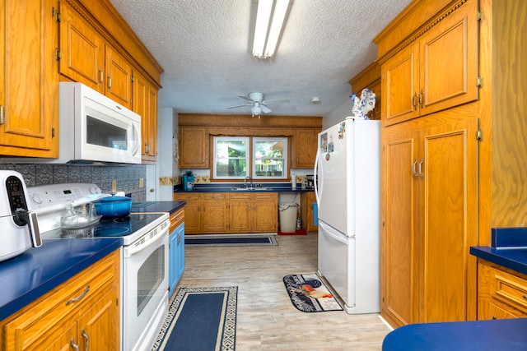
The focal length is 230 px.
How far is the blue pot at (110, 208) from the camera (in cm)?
167.2
